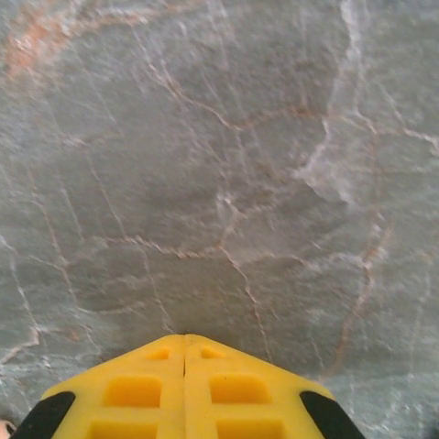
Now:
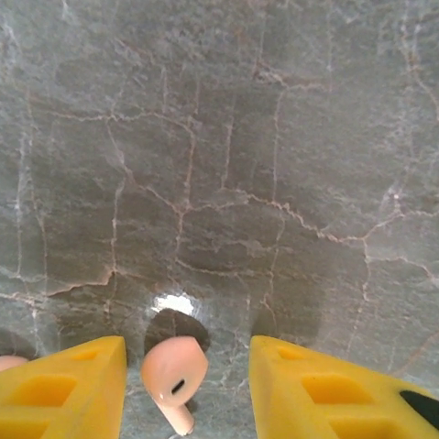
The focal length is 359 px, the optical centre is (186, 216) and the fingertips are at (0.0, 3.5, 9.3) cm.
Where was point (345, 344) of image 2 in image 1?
[262, 350]
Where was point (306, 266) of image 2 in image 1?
[184, 286]
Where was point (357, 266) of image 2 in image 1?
[230, 273]
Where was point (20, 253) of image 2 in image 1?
out of view
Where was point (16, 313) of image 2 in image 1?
out of view
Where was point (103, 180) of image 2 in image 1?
out of view
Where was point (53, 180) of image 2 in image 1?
out of view
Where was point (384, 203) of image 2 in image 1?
[221, 210]
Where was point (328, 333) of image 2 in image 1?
[240, 343]
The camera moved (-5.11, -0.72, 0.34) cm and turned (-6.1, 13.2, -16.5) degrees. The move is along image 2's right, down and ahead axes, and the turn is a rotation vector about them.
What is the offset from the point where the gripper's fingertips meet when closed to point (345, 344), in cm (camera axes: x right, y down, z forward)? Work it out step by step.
Same point in image 1: (262, 350)
Lens distortion: small
With the camera's turn undone = (262, 350) rotated by (6.1, -13.2, 16.5) degrees = (144, 311)
Shift in x = 144 − 345 = -201 px
Pixels from centre = 144 − 186 = -42 px
Depth = (focal length × move right − pixels from centre × move ahead) ÷ shift = (359 × (-5.11) − (-42) × 0.34) ÷ (-201) = (-1834.49 − (-14.28)) ÷ (-201) = -1820.21 ÷ (-201) = 9.1 cm
Right of the camera = (x − centre x) × depth ÷ focal length = (345 − 186) × 9.1 ÷ 359 = 4.0 cm
Down from the camera = (y − centre y) × depth ÷ focal length = (344 − 216) × 9.1 ÷ 359 = 3.2 cm
Offset = (right, down, depth) − fingertips = (4.0, 3.2, 9.1) − (0.0, 3.5, 9.3) = (4.0, -0.3, -0.2) cm
Between the fingers? maybe
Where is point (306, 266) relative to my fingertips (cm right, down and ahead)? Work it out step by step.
Same point in image 1: (184, 286)
Lens distortion: small
With the camera's turn undone = (184, 286) rotated by (6.1, -13.2, 16.5) degrees = (86, 233)
Shift in x = 86 − 306 = -220 px
Pixels from centre = 86 − 186 = -100 px
Depth = (focal length × move right − pixels from centre × move ahead) ÷ shift = (359 × (-5.11) − (-100) × 0.34) ÷ (-220) = (-1834.49 − (-34)) ÷ (-220) = -1800.49 ÷ (-220) = 8.2 cm
Right of the camera = (x − centre x) × depth ÷ focal length = (306 − 186) × 8.2 ÷ 359 = 2.7 cm
Down from the camera = (y − centre y) × depth ÷ focal length = (266 − 216) × 8.2 ÷ 359 = 1.1 cm
Offset = (right, down, depth) − fingertips = (2.7, 1.1, 8.2) − (0.0, 3.5, 9.3) = (2.7, -2.4, -1.1) cm
Between the fingers? no
